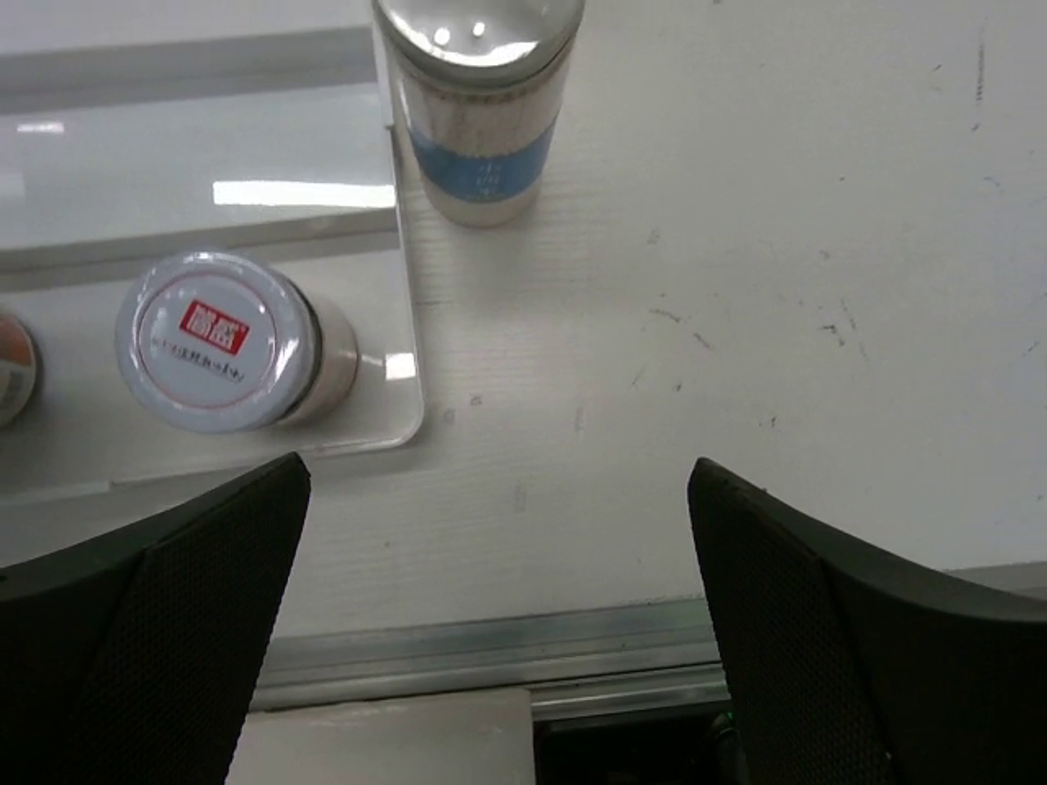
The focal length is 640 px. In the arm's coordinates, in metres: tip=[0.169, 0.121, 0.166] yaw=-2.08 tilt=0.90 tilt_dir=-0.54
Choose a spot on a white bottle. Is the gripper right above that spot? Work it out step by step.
White bottle: at (478, 115)
Where the gripper would land: (498, 439)
Error right in the picture: about -0.006 m
Error up in the picture: about 0.103 m
Picture right, in the arm's axes = (cos(yaw), sin(yaw)) = (cos(-2.08), sin(-2.08)) = (-0.487, -0.873)
Picture up, in the arm's axes = (-sin(yaw), cos(yaw)) = (0.873, -0.487)
Move = error right * picture right + error up * picture up = -0.006 * (-0.487, -0.873) + 0.103 * (0.873, -0.487) = (0.093, -0.045) m
Target = tip + move = (0.169, 0.121) + (0.093, -0.045) = (0.262, 0.076) m
Distance to move = sqrt(0.093^2 + (-0.045)^2) = 0.103 m
Lined up (within 0.02 m)? 0.103 >= 0.02, so no
